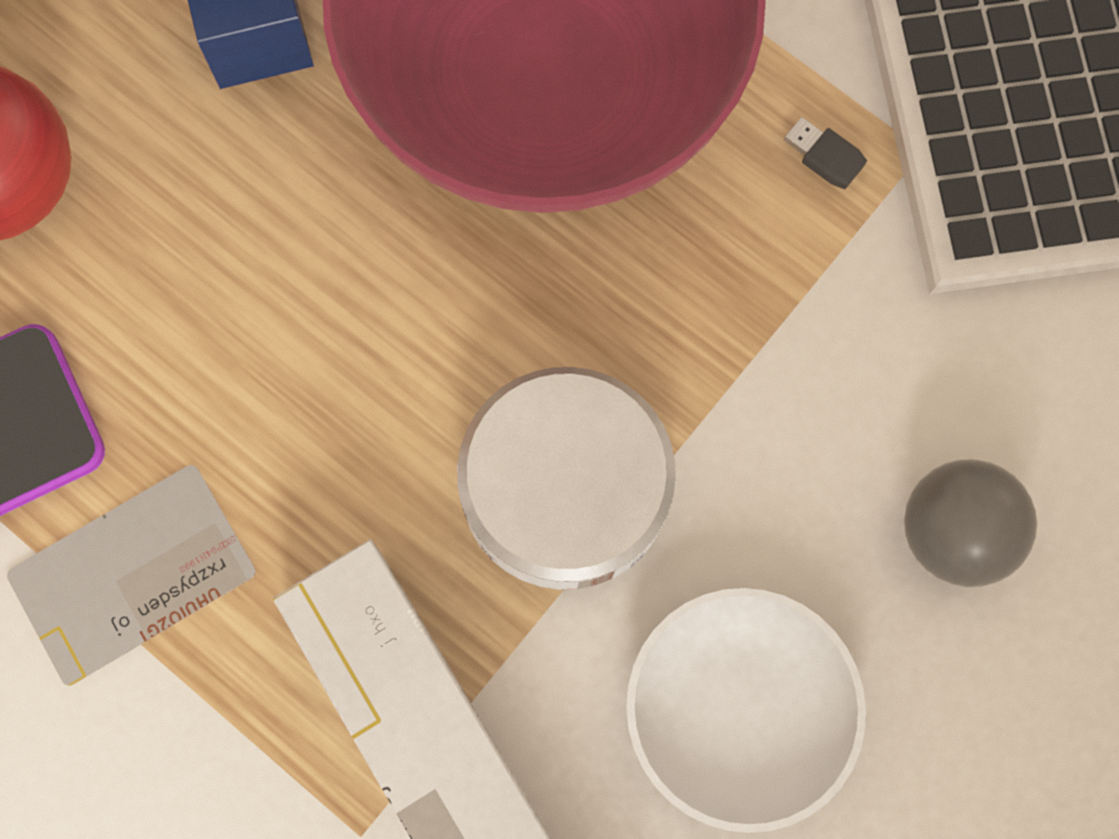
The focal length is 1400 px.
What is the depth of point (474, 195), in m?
0.538
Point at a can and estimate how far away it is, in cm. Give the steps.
Location: (565, 477)
Edges: (566, 367), (566, 588)
Apparent span = 588 - 367 = 221 px
True span ~ 8.6 cm
Depth = focal length * true span / apparent span = 1400 * 8.6 / 221 = 54.5 cm
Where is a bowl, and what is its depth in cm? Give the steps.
Location: (746, 710)
Edges: (659, 623), (832, 796)
Apparent span = sqrt((832 - 659)**2 + (796 - 623)**2) = 245 px
True span ~ 9.0 cm
Depth = focal length * true span / apparent span = 1400 * 9.0 / 245 = 51.4 cm
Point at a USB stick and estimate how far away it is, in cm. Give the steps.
Location: (826, 153)
Edges: (792, 128), (856, 175)
Apparent span = sqrt((856 - 792)**2 + (175 - 128)**2) = 79 px
True span ~ 3.4 cm
Depth = focal length * true span / apparent span = 1400 * 3.4 / 79 = 60.3 cm
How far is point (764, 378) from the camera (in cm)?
58.5
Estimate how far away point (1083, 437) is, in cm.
58.0
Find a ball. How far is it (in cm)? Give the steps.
Location: (970, 523)
Edges: (904, 523), (1037, 523)
Apparent span = 1037 - 904 = 133 px
True span ~ 4.9 cm
Depth = focal length * true span / apparent span = 1400 * 4.9 / 133 = 51.6 cm
